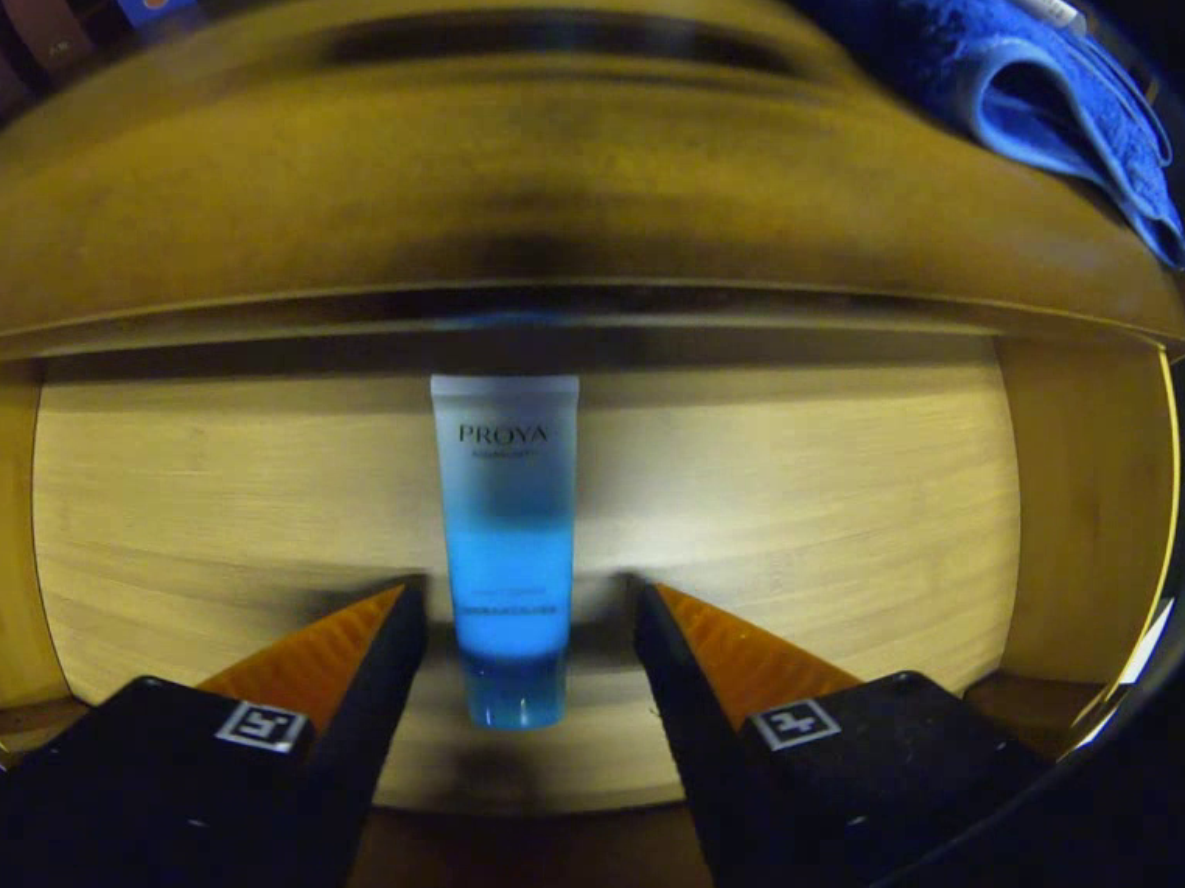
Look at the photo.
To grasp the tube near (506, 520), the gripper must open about 3.5 centimeters.
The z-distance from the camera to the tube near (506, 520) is 13.1 centimeters.
